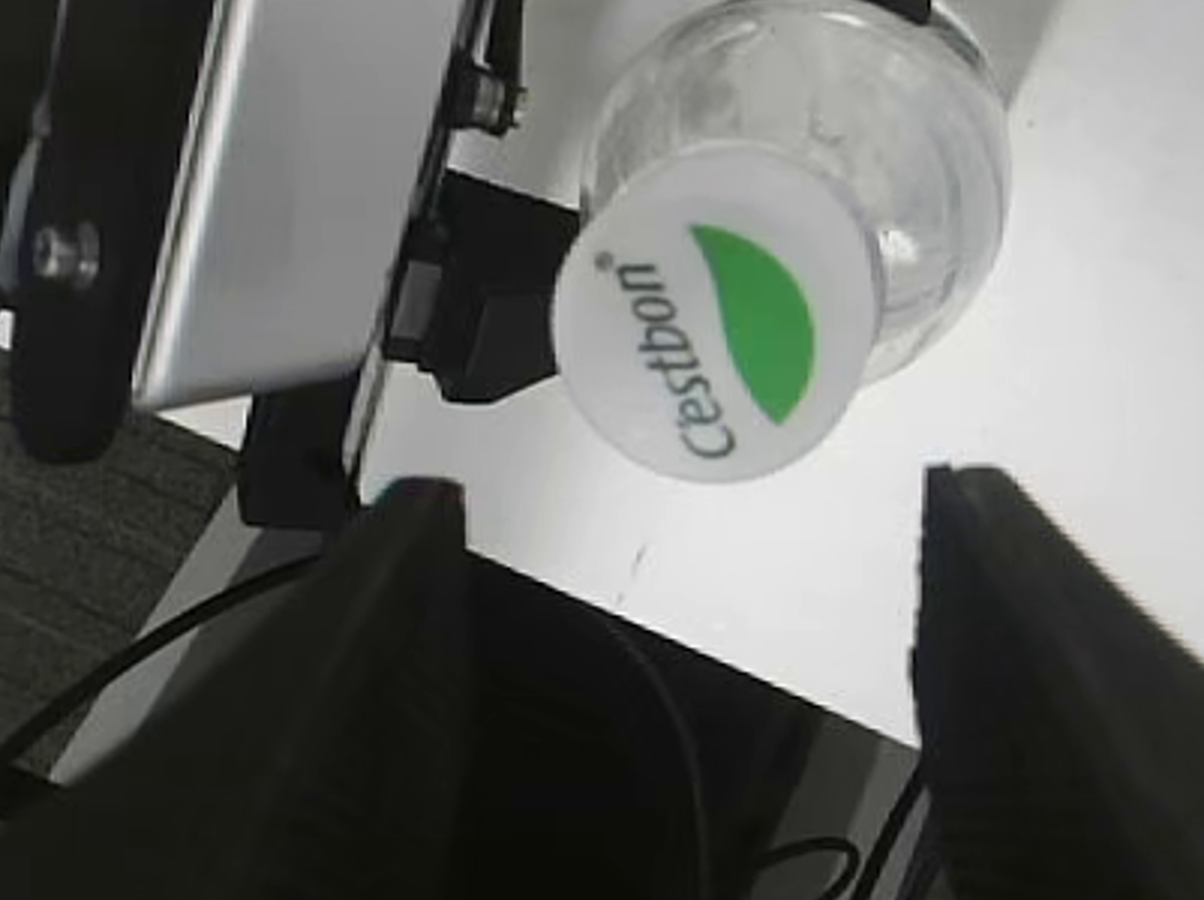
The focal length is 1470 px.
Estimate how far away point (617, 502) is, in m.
0.344
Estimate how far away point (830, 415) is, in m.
0.143
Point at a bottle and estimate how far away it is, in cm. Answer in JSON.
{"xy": [800, 160], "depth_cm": 14.3}
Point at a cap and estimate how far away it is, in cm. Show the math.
Pixel: (719, 298)
Edge pixels: (602, 434), (842, 194)
Size in the image = sqrt((842 - 602)^2 + (434 - 194)^2) = 339 px
True size ≈ 3.4 cm
Distance from the camera = focal length * true size / size in the image = 1470 * 3.4 / 339 = 14.7 cm
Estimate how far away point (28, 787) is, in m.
0.499
